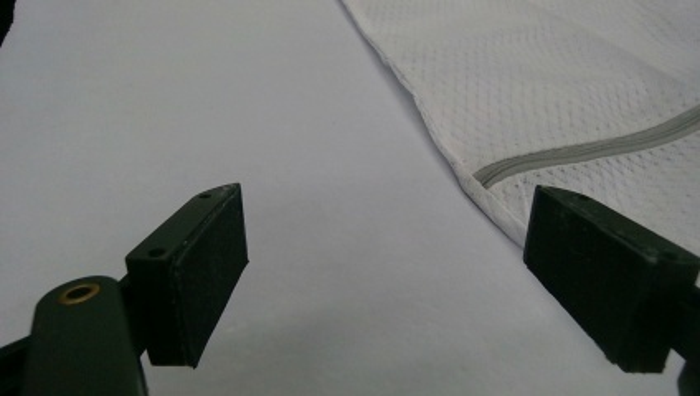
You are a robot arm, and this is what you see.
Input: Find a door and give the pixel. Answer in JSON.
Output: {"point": null}
Input: Looking at this photo, would you say pixel [40, 164] is nearer to the camera than the bag at pixel [560, 75]? Answer in JSON.
Output: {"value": true}
Input: Find the depth of pixel [368, 88]. Use centimeters. Answer in JSON.
Output: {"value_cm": 23.6}
